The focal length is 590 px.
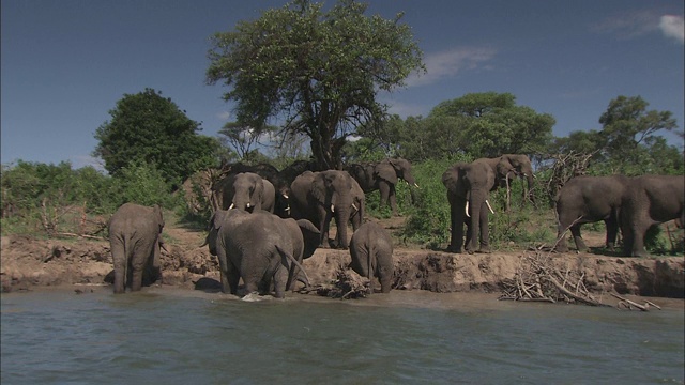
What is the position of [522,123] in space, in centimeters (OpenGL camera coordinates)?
(1123, 430, -3647)

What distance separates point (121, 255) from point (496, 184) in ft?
31.3

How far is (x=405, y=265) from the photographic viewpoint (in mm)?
13484

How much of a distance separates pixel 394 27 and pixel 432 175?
20.2 ft

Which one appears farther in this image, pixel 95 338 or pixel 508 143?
pixel 508 143

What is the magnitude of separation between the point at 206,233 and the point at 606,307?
36.0ft

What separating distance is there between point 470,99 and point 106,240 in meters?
38.5

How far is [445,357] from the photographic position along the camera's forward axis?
741 centimetres

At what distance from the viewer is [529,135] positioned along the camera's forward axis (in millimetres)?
36844

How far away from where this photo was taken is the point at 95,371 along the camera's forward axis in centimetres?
657

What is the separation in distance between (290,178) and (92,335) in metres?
12.8

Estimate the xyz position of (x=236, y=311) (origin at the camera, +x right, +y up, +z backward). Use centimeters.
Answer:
(-180, -202, -992)

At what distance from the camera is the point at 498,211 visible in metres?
16.2

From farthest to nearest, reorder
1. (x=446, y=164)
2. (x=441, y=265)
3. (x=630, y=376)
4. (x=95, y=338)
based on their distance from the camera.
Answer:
1. (x=446, y=164)
2. (x=441, y=265)
3. (x=95, y=338)
4. (x=630, y=376)

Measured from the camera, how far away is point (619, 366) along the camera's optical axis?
7012 mm

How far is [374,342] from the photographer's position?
8094 millimetres

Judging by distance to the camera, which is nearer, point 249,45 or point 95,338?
point 95,338

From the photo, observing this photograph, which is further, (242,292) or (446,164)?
(446,164)

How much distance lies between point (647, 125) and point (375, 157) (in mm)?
13676

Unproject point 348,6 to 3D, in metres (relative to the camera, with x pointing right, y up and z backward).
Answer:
(0.21, 6.74, -21.27)

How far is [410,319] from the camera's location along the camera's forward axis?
9.66 metres

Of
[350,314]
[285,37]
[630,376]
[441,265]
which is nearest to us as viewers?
[630,376]

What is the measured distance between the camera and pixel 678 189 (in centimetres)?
1155
